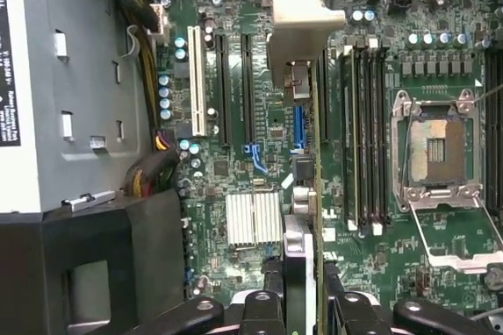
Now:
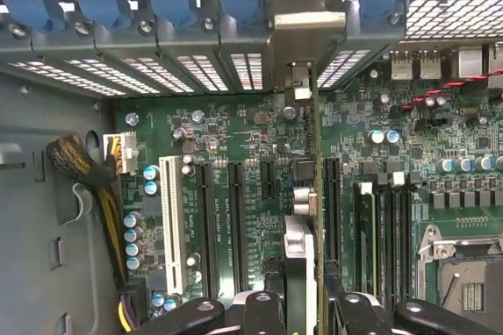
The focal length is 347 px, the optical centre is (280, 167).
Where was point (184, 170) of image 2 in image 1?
[207, 38]
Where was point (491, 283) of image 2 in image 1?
[450, 139]
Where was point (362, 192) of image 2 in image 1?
[345, 53]
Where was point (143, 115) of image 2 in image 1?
[174, 0]
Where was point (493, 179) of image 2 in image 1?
[451, 54]
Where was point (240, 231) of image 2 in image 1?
[250, 92]
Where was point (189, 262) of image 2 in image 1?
[209, 111]
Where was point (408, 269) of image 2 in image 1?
[383, 126]
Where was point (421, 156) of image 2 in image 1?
[393, 35]
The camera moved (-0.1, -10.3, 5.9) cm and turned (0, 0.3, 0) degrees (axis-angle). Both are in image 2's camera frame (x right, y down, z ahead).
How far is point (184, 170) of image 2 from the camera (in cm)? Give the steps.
Same point in image 1: (207, 38)
Lens distortion: small
With the camera's turn undone = (207, 38) rotated by (0, -0.3, 0) degrees = (205, 38)
Parallax in y = 38 - 170 = -132 px
Pixels from centre = 38 - 167 = -129 px
Depth = (focal length * move down - pixels from centre * move ahead) / parallax = (347 * (-10.3) - (-129) * 5.9) / (-132) = (-3574.1 - (-761.1)) / (-132) = -2813 / (-132) = 21.3 cm
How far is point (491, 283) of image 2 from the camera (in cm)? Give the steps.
Same point in image 1: (450, 139)
Lens distortion: small
With the camera's turn undone = (450, 139) rotated by (0, -0.3, 0) degrees = (448, 139)
Parallax in y = 139 - 283 = -144 px
Pixels from centre = 139 - 167 = -28 px
Depth = (focal length * move down - pixels from centre * move ahead) / parallax = (347 * (-10.3) - (-28) * 5.9) / (-144) = (-3574.1 - (-165.2)) / (-144) = -3408.9 / (-144) = 23.7 cm
